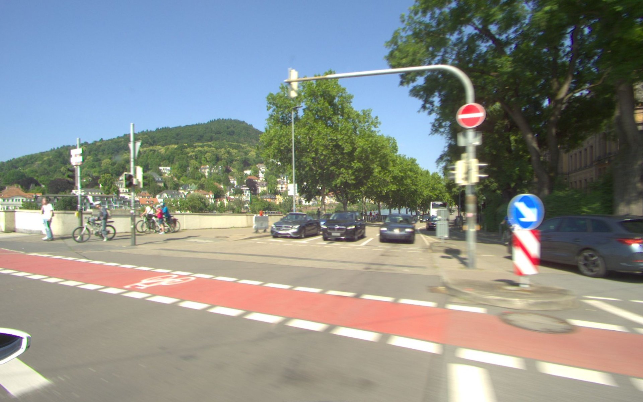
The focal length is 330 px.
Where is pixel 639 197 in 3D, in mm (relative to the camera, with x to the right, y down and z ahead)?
(12366, -372, 12801)

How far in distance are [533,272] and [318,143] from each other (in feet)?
94.0

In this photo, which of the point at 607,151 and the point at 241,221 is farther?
the point at 607,151

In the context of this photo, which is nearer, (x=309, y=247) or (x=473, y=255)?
(x=473, y=255)

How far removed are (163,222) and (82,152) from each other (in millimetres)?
5631

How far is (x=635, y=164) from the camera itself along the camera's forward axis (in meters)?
12.8

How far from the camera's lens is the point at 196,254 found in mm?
11256

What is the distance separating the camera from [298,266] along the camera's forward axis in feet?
29.5

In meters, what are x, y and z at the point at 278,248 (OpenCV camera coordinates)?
(-1.72, 1.59, 13.08)

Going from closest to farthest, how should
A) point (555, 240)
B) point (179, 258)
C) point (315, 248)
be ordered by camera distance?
point (555, 240), point (179, 258), point (315, 248)

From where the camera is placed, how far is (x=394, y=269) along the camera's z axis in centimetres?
888

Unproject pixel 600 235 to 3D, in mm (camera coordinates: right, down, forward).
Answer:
(6447, 615, 7594)

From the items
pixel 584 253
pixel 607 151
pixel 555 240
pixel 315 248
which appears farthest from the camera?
pixel 607 151

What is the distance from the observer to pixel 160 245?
13597 millimetres

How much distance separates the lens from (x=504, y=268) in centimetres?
919

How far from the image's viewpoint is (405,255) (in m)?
12.0

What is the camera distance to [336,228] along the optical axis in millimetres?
16570

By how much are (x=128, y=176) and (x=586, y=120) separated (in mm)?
27847

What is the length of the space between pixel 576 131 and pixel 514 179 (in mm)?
6049

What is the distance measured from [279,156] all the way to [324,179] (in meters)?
5.37

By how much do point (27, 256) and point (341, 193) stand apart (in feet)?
132

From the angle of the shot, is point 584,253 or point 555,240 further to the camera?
point 555,240

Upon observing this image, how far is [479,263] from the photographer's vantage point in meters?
10.2
